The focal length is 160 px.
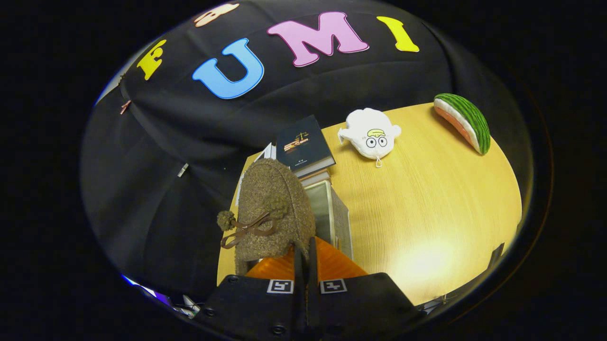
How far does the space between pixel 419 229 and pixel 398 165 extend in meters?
0.23

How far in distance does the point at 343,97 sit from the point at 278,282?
31.14 inches

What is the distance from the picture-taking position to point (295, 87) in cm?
60.1

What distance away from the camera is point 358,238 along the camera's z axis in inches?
13.33

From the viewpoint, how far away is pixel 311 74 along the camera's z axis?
1.797 ft

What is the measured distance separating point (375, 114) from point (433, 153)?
236 mm

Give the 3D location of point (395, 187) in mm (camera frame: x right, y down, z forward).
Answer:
(239, 35, 373)

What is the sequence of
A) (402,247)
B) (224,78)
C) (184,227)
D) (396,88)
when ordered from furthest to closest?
1. (184,227)
2. (396,88)
3. (224,78)
4. (402,247)

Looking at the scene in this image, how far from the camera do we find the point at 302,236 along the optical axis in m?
0.12

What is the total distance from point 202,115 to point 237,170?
1.578 ft

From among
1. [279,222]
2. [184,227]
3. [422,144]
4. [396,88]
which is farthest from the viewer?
[184,227]

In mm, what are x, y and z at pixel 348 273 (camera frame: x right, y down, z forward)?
(26, 70, 78)

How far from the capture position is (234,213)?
630mm

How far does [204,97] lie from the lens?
564mm

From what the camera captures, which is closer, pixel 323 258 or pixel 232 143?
pixel 323 258

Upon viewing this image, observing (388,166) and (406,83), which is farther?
(406,83)

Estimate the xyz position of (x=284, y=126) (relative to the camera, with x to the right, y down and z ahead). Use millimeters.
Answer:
(-118, -301, 766)

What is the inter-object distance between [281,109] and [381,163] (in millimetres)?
545

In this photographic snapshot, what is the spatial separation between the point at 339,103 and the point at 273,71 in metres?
0.36

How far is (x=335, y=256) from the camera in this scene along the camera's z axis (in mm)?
102

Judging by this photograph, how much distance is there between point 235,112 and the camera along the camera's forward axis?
0.67 meters

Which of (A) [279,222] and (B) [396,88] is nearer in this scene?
(A) [279,222]

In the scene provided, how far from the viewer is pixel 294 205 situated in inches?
5.32
